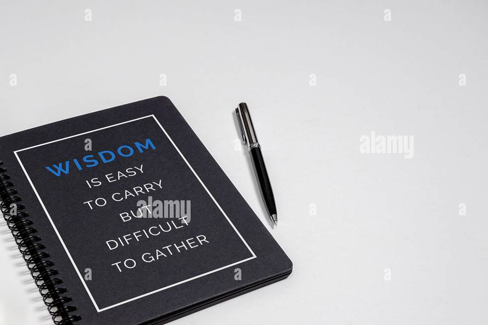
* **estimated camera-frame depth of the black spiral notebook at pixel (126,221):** 0.704 m.
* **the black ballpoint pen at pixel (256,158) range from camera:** 0.765 m.
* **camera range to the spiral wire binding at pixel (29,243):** 0.687 m.
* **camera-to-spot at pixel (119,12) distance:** 0.924 m.
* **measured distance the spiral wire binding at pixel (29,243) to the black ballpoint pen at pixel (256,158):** 0.204 m.
